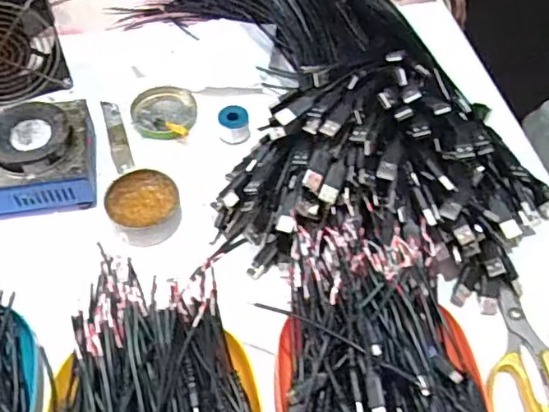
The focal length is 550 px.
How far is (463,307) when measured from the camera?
1.472 feet

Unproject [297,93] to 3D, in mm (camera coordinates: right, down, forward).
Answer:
(20, -98, 484)

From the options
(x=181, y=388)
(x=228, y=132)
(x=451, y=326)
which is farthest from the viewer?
(x=228, y=132)

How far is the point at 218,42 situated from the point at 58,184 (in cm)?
23.6

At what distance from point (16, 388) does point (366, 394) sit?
23.7cm

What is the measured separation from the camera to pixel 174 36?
60.6 cm

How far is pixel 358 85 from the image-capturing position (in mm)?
460

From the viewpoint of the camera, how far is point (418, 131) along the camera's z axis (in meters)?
0.419

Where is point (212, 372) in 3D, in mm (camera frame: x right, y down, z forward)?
(-41, 110, 363)

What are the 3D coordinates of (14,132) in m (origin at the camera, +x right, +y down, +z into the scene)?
(-0.221, -0.062, 0.464)

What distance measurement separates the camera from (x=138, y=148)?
1.750 feet

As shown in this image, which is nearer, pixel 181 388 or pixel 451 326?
pixel 181 388

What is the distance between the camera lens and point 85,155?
1.560 feet

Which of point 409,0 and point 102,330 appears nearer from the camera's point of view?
point 102,330

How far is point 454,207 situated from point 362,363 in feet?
0.453

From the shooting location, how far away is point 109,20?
634 mm

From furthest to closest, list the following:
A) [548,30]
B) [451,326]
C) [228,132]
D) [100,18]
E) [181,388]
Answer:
[548,30] > [100,18] > [228,132] > [451,326] > [181,388]

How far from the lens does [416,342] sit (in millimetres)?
363

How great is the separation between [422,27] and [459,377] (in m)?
0.442

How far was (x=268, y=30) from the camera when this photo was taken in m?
0.619

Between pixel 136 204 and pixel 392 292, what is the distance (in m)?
0.231

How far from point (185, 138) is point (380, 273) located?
9.74 inches

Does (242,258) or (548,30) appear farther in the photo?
(548,30)
